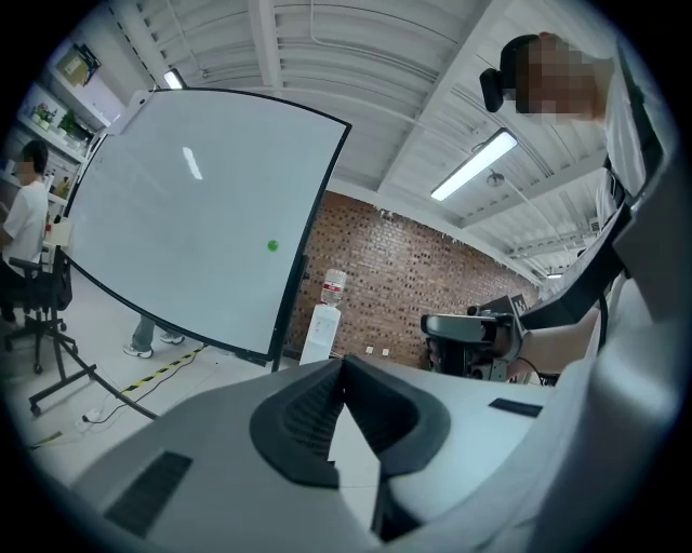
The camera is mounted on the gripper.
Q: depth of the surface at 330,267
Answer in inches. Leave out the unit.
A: 90.0
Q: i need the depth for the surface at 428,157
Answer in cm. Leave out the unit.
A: 171.4
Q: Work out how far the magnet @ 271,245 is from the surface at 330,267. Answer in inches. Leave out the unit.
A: 72.5
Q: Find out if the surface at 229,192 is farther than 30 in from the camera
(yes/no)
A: No
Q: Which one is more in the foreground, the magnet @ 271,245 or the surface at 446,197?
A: magnet @ 271,245
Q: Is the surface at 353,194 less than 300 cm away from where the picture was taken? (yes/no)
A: Yes
